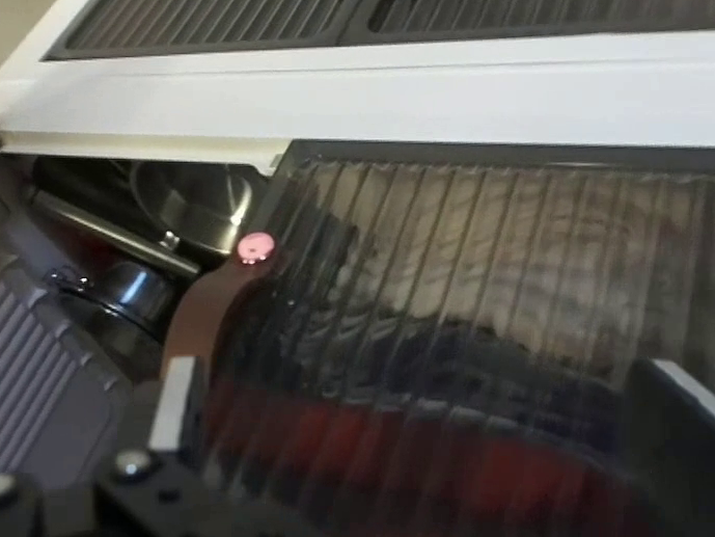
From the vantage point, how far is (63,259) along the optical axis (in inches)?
19.15

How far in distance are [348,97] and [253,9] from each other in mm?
119

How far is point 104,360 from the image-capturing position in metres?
0.540

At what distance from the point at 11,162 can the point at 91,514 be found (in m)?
0.383

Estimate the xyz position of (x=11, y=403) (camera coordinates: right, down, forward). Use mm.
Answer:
(-229, 89, 479)

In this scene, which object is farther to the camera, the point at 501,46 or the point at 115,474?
the point at 501,46

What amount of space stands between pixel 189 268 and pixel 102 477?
1.191ft

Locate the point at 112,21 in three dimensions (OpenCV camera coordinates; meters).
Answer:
(-0.154, -0.155, 0.470)

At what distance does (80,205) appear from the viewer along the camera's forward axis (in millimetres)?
462

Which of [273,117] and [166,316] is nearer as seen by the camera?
[273,117]

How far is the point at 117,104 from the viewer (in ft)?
1.338

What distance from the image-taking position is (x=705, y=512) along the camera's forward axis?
0.139 m

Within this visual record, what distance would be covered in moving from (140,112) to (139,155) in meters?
0.024

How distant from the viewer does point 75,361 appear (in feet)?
1.731

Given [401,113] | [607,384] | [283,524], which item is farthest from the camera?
[401,113]

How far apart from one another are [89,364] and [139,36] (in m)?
0.235

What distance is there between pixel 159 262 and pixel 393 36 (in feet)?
0.649

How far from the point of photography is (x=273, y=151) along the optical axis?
350 mm

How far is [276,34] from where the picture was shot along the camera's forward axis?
0.412 metres

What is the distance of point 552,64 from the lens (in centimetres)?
33.0

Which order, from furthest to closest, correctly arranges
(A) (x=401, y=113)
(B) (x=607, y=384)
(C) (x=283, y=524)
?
(A) (x=401, y=113)
(B) (x=607, y=384)
(C) (x=283, y=524)

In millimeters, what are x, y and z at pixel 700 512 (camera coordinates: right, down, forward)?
(60, 43, 140)

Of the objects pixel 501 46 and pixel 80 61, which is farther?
pixel 80 61
